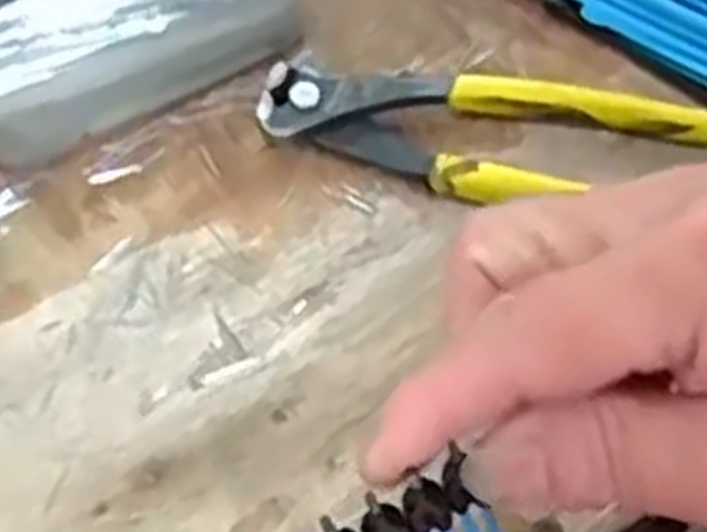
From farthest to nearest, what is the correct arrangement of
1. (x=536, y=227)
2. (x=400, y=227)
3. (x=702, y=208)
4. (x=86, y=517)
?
(x=400, y=227)
(x=86, y=517)
(x=536, y=227)
(x=702, y=208)

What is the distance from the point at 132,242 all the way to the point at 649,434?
0.236m

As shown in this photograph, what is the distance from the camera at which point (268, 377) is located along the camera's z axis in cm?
39.2

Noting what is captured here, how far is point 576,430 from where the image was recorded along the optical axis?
0.734 ft

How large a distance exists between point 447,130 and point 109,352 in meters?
0.129

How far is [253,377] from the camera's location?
1.285 ft

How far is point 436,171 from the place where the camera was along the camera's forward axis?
0.412 metres

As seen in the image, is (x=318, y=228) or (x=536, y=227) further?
(x=318, y=228)

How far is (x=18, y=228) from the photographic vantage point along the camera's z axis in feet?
1.393

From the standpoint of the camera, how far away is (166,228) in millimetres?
423

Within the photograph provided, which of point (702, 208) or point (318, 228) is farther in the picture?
point (318, 228)

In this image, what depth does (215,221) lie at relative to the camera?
42.0 centimetres

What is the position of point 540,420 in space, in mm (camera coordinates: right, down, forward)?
(33, 27, 224)

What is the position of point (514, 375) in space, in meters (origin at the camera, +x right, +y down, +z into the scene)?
(0.027, 0.018, 0.216)

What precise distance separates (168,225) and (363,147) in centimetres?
6.7

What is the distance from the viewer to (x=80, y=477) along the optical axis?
1.248 ft

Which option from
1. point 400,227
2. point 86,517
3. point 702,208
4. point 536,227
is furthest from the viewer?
point 400,227

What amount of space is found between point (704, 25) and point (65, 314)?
0.227 m

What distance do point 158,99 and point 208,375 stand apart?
104 mm

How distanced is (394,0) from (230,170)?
0.296 ft

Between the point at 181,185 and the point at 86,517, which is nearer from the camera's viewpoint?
the point at 86,517

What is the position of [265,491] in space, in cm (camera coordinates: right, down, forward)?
(-2.4, 6.2, 37.4)

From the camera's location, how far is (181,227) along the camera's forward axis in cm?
42.2
